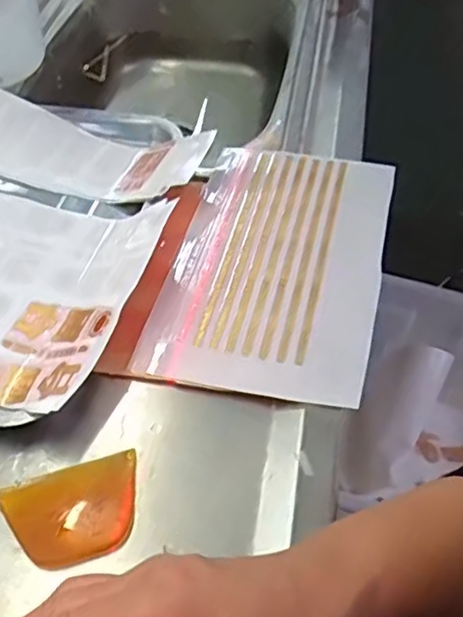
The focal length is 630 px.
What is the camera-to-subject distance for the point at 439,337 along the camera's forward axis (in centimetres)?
112.1

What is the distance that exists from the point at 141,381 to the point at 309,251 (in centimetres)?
18.8

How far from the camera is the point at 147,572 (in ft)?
0.74

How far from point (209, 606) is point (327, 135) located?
0.55 m

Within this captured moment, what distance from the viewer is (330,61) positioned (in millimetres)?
786

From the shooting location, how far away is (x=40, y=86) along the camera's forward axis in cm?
82.2

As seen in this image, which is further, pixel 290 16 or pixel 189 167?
pixel 290 16

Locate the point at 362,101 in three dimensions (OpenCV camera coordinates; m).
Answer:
(0.142, -0.227, 0.742)

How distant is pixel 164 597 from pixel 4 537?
0.18 meters

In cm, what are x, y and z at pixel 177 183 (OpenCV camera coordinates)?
(-4.8, -10.6, 54.8)

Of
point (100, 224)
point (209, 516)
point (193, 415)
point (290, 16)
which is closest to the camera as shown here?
point (209, 516)

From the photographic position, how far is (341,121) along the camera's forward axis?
26.93 inches

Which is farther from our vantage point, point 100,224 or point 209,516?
point 100,224

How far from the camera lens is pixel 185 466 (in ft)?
1.28

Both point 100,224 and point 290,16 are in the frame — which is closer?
point 100,224

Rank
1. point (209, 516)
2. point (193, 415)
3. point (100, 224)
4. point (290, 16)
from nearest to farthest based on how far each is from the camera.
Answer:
point (209, 516)
point (193, 415)
point (100, 224)
point (290, 16)

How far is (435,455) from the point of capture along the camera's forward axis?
1138mm

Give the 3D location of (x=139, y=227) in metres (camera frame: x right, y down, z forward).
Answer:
(-0.074, -0.063, 0.503)

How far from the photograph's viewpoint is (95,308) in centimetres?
45.0

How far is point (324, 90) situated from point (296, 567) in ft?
1.95

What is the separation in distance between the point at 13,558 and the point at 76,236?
0.27 meters

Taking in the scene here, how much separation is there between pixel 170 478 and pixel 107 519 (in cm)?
4.8

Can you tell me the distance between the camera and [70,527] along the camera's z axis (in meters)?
0.36
